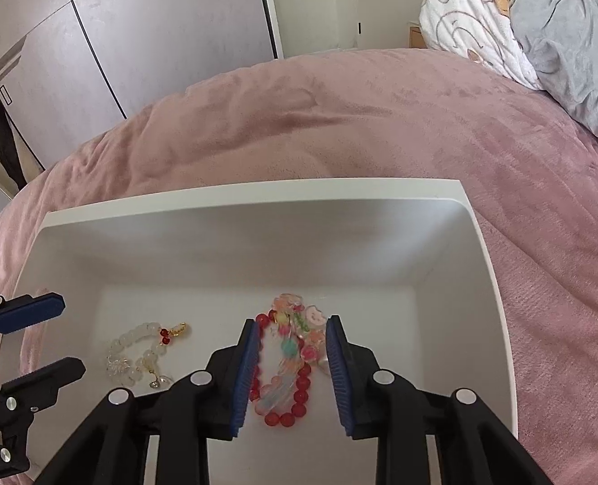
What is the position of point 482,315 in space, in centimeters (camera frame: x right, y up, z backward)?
(8.2, -3.2, -10.1)

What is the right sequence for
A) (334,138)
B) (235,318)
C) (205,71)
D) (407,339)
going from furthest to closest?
(205,71)
(334,138)
(235,318)
(407,339)

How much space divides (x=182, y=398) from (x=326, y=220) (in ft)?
0.34

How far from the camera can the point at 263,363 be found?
0.18 m

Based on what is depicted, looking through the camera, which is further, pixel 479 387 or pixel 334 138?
pixel 334 138

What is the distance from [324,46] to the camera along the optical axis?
1888mm

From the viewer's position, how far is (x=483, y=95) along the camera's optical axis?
0.36 m

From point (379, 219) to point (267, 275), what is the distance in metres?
0.09

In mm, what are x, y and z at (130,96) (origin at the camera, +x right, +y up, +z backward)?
(-903, 803, -1141)

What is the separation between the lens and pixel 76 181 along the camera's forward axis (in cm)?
31.1

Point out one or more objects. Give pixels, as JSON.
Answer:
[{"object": "red bead bracelet", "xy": [289, 387]}, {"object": "pastel charm bracelet", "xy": [294, 329]}]

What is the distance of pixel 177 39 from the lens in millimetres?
1025

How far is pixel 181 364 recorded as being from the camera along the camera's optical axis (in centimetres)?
18.0

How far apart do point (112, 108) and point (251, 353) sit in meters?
1.65

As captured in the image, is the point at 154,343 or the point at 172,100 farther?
the point at 172,100

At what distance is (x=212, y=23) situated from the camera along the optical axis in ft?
3.40

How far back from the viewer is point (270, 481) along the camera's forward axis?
13.1cm

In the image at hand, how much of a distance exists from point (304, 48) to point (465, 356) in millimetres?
2391
